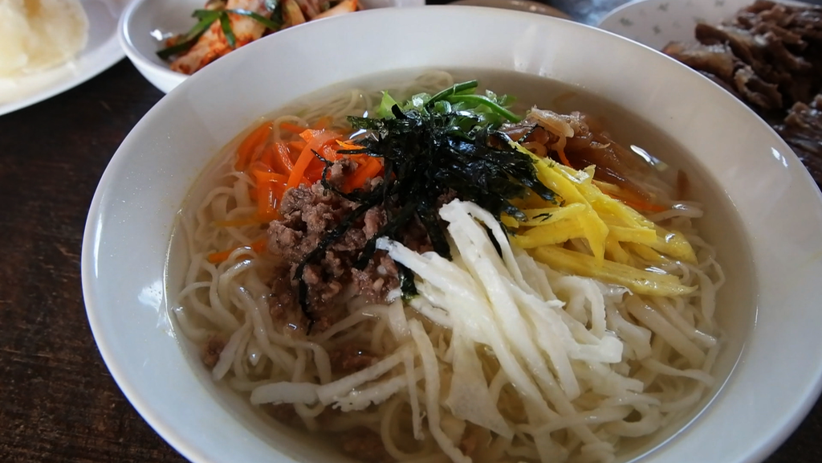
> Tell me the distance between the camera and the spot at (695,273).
20.2 cm
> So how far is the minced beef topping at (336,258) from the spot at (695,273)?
10.6 cm
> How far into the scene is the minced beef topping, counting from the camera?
18.9 cm
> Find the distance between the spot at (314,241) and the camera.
19.0 cm
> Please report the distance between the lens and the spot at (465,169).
19.2 cm
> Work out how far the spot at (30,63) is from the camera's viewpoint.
27.4 cm
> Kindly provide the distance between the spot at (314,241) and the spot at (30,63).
16.7 cm
